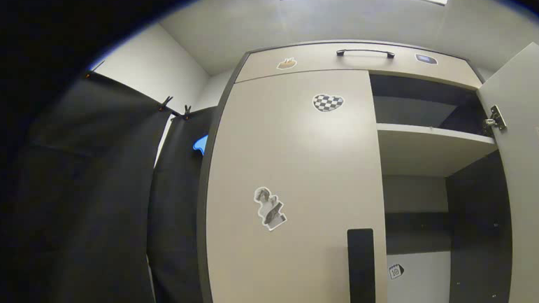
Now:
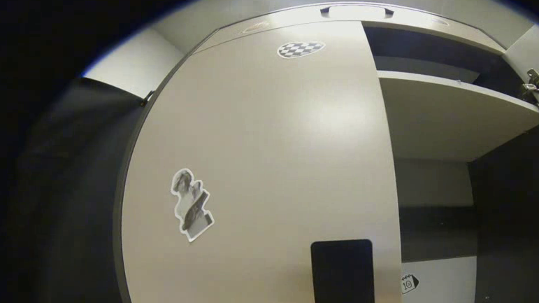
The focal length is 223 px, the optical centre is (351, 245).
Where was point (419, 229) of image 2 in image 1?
[405, 230]
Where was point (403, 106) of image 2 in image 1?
[392, 145]
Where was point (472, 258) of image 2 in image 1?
[447, 253]
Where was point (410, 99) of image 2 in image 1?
[397, 140]
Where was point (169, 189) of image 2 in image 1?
[252, 199]
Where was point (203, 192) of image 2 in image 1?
[278, 202]
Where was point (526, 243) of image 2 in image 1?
[484, 240]
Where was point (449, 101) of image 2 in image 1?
[425, 141]
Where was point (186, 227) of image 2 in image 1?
[267, 222]
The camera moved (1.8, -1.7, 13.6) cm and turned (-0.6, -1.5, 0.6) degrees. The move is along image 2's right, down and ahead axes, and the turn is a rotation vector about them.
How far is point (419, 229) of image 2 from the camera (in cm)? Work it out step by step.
In image 1: (405, 230)
Lens distortion: small
Corrected for the turn = (405, 230) rotated by (0.6, 1.5, -0.6) degrees = (411, 227)
Shift in x = 411 − 419 = -8 px, too small to triangulate
Depth by eye ≈ 43.8 cm
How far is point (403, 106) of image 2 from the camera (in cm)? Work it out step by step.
In image 1: (392, 145)
Lens distortion: too large to triangulate
Depth by eye ≈ 21.9 cm
